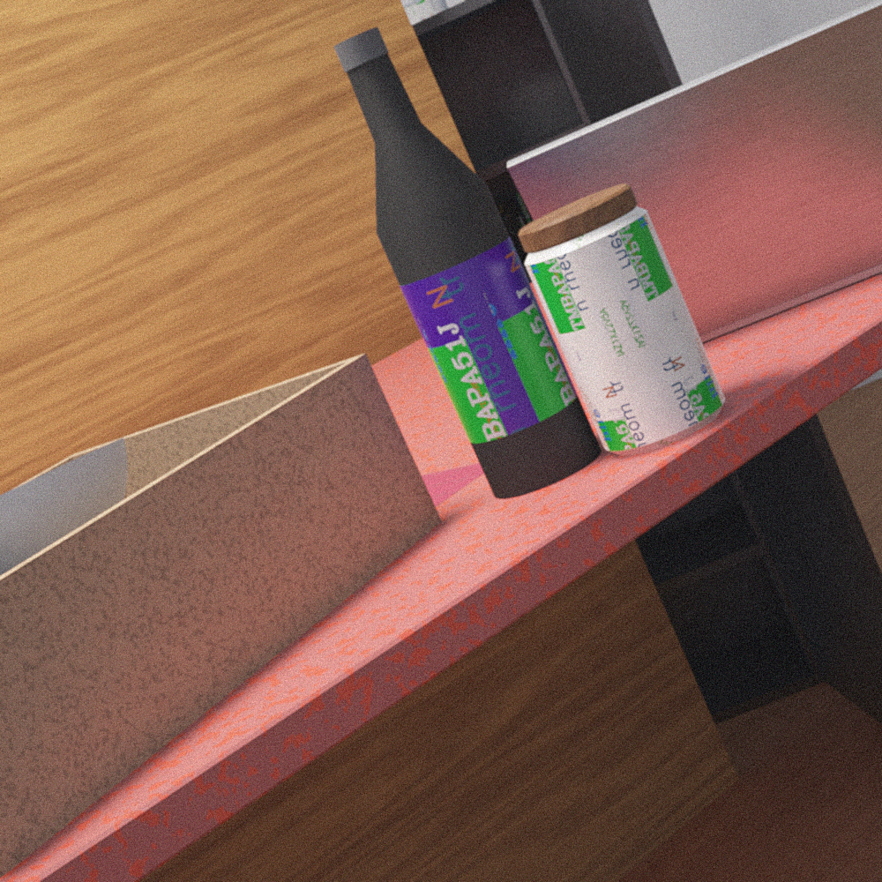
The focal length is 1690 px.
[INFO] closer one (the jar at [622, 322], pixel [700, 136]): The jar at [622, 322].
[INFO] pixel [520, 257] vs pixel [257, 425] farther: Pixel [520, 257].
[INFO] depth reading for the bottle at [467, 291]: 1.038 metres.
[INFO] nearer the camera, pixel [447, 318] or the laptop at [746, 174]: Pixel [447, 318].
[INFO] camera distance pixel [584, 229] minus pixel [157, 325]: -0.869 metres.
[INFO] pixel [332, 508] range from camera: 1.020 metres.
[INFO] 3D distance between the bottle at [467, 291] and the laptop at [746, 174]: 0.278 metres.
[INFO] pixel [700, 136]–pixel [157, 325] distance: 0.850 metres.
